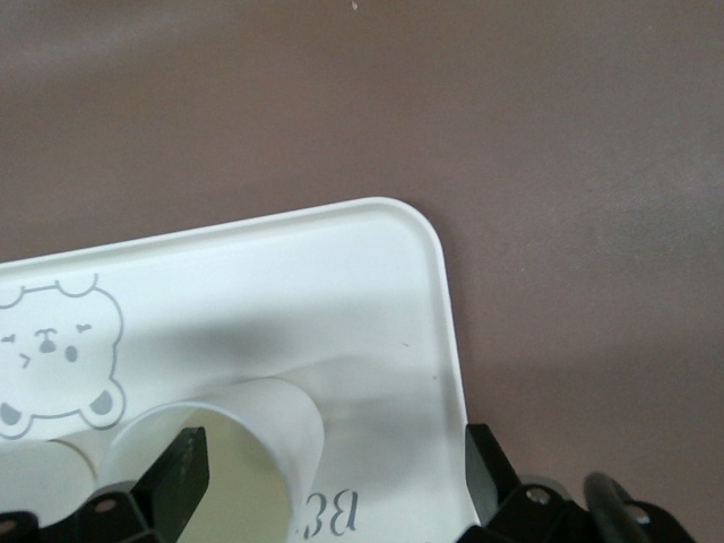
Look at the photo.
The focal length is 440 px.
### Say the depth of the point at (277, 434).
16.8 cm

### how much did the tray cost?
the photo doesn't show a price, so i can't tell.

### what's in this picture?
a white tray with a cartoon bear face and some lettering printed on it sits on a brown surface, with a white hollow cylindrical object on the tray and black gripper fingers at the bottom edge.

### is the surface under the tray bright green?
no, the surface under it is brown.

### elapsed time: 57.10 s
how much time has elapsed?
57.10 s

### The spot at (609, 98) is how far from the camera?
21.3 cm

